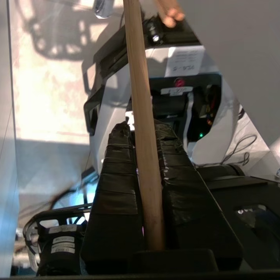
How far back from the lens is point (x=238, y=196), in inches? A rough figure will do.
approximately 19 inches
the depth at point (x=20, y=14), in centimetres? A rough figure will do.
approximately 80 centimetres
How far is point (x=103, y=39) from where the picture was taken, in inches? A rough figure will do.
approximately 35 inches
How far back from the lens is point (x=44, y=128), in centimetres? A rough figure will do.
approximately 114 centimetres
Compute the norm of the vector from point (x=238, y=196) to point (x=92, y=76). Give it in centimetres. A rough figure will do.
approximately 71 centimetres
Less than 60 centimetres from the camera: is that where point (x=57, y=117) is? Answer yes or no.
no
